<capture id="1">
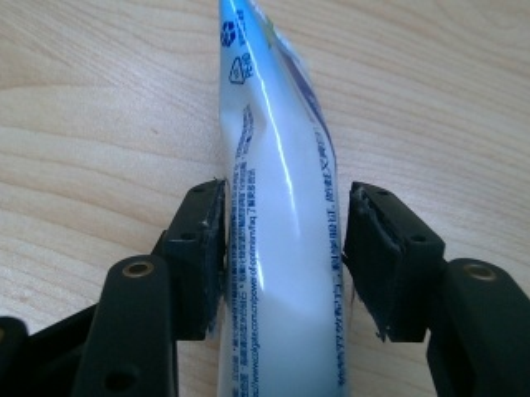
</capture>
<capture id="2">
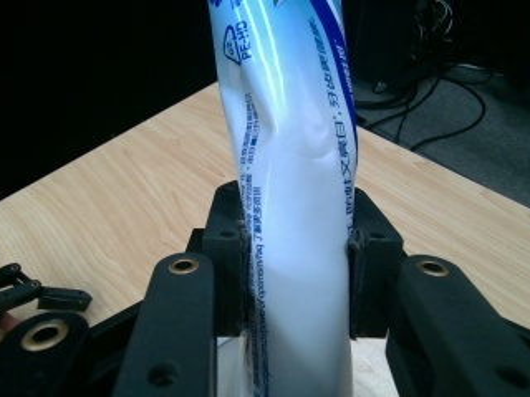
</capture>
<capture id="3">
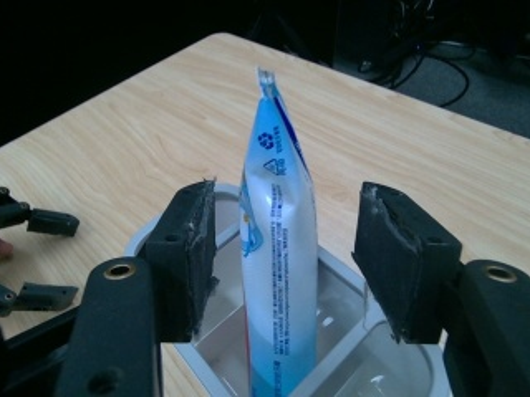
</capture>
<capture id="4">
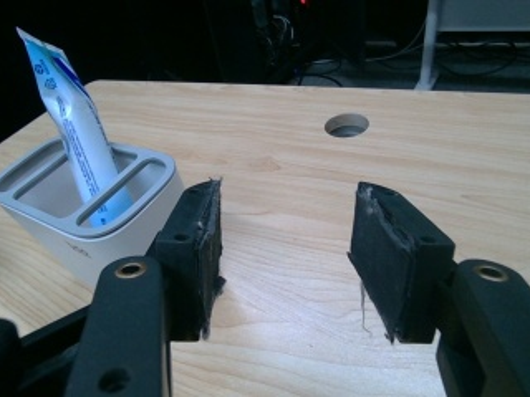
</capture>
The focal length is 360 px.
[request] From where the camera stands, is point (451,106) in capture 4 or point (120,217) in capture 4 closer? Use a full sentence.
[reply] Of point (451,106) in capture 4 and point (120,217) in capture 4, the one in front from the camera's view is point (120,217) in capture 4.
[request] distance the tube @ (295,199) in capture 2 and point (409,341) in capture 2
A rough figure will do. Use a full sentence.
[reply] Taking depth into account, the tube @ (295,199) in capture 2 and point (409,341) in capture 2 are 36 millimetres apart.
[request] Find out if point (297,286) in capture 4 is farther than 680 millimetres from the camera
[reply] No.
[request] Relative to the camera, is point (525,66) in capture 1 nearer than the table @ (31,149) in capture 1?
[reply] No.
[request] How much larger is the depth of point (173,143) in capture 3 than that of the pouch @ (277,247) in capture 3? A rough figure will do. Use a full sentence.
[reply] Behind the pouch @ (277,247) in capture 3, at a greater camera distance, sits point (173,143) in capture 3, by 261 millimetres.
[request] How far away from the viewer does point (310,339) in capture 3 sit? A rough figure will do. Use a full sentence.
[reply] Seen from the camera, point (310,339) in capture 3 lies at a depth of 163 millimetres.
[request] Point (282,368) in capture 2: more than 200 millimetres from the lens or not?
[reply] No.
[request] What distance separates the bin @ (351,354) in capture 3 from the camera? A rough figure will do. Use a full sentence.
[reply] From the look of it, the bin @ (351,354) in capture 3 is 142 millimetres from the camera.
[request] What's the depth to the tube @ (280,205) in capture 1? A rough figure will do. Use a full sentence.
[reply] Seen from the camera, the tube @ (280,205) in capture 1 lies at a depth of 80 millimetres.
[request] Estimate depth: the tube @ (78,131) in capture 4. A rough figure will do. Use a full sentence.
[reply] The photo places the tube @ (78,131) in capture 4 at a depth of 237 millimetres.
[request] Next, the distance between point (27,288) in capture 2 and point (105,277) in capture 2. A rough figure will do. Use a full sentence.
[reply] Between point (27,288) in capture 2 and point (105,277) in capture 2, the distance is 69 millimetres.
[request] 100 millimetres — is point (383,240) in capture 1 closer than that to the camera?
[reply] Yes.
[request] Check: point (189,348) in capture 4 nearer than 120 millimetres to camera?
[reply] No.
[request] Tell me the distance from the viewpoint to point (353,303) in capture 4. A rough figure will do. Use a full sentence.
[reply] Point (353,303) in capture 4 appears at a camera distance of 257 millimetres.
